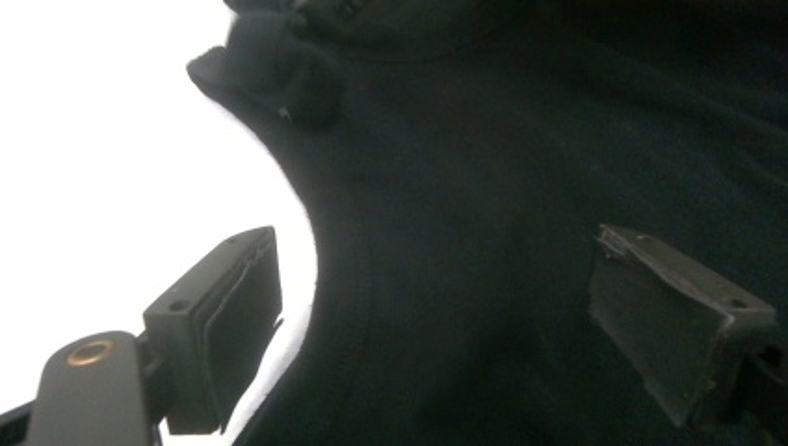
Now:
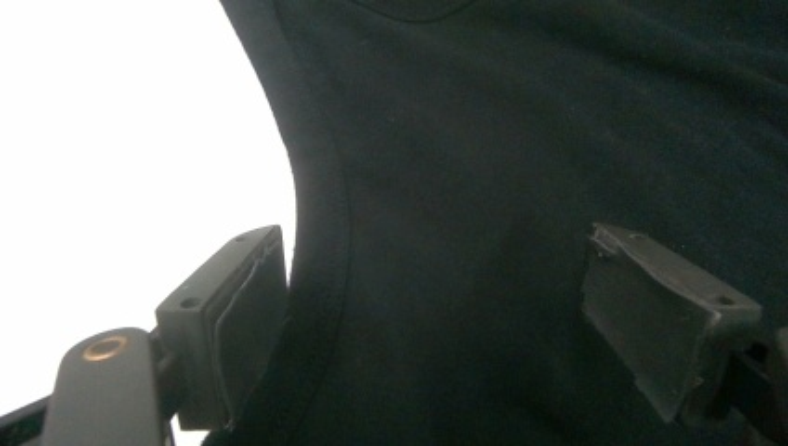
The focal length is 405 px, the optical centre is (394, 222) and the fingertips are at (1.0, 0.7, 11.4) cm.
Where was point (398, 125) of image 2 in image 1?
[404, 163]
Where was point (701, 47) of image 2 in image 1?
[681, 85]
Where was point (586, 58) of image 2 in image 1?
[576, 93]
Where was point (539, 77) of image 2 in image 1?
[531, 114]
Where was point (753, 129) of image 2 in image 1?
[731, 162]
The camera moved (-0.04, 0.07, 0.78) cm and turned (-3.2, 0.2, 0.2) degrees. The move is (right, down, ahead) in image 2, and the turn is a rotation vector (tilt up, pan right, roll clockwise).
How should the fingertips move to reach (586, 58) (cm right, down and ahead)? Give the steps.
Same point in image 1: (576, 93)
Lens distortion: small
With the camera's turn undone = (576, 93) rotated by (3.2, -0.2, -0.2) degrees = (577, 67)
Parallax in x = 577 - 586 = -9 px, too small to triangulate
Depth ≈ 16.6 cm
Right of the camera = (x - centre x) * depth / focal length = (586 - 394) * 16.6 / 405 = 7.9 cm
Down from the camera = (y - centre y) * depth / focal length = (58 - 222) * 16.6 / 405 = -6.7 cm
From the fingertips = (right, down, depth) - fingertips = (7.9, -6.7, 16.6) - (1.0, 0.7, 11.4) = (6.9, -7.4, 5.2) cm
Between the fingers? no
